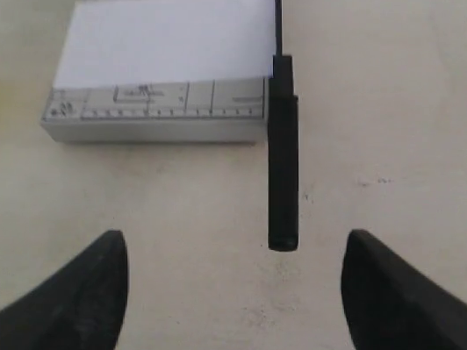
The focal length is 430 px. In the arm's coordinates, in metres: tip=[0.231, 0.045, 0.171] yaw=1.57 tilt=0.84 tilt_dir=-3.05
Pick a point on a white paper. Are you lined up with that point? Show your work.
White paper: at (196, 36)
Spot straight below the gripper: (260, 323)
Offset right in the image: about -0.049 m
Offset up in the image: about 0.226 m
Image right, in the arm's axes = (cos(yaw), sin(yaw)) = (cos(1.57), sin(1.57)) = (0.001, 1.000)
Image up, in the arm's axes = (-sin(yaw), cos(yaw)) = (-1.000, 0.001)
Move = offset right * image right + offset up * image up = -0.049 * (0.001, 1.000) + 0.226 * (-1.000, 0.001) = (-0.226, -0.049) m
Target = tip + move = (0.231, 0.045) + (-0.226, -0.049) = (0.005, -0.004) m
Distance to move = sqrt((-0.226)^2 + (-0.049)^2) = 0.231 m
Lined up (within 0.02 m)? 0.231 >= 0.02, so no
